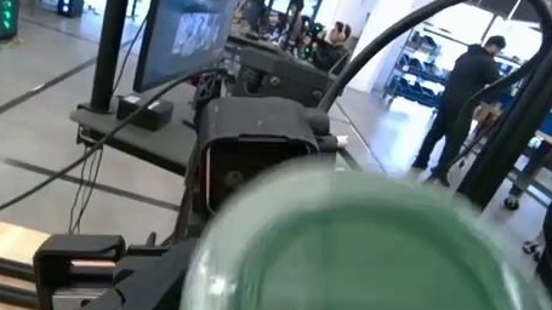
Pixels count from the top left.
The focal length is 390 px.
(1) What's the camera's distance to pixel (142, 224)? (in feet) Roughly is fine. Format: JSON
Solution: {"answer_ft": 7}
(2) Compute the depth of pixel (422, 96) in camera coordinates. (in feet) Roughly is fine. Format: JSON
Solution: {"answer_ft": 18}
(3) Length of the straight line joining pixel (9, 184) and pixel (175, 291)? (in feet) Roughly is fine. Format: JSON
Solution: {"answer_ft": 8}
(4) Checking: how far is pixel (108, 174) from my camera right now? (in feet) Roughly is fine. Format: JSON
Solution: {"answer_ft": 8}
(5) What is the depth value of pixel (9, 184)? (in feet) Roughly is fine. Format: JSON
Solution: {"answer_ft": 7}
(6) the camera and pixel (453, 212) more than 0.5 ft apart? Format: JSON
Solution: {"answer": false}
